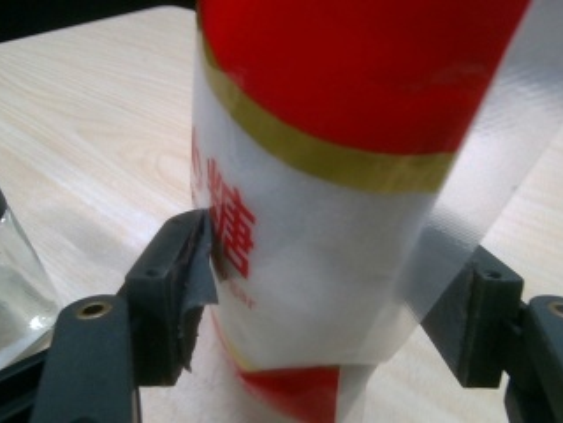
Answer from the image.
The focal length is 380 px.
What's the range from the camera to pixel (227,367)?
16.9 centimetres

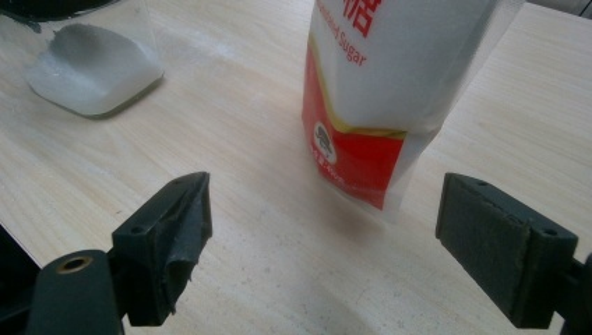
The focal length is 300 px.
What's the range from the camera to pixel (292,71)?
26.0 centimetres

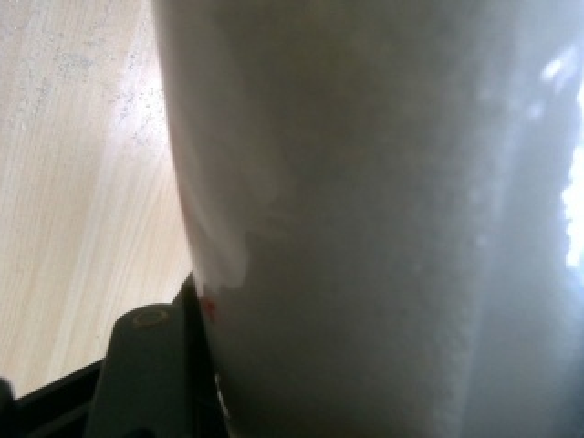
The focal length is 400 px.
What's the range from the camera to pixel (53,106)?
18.2 centimetres

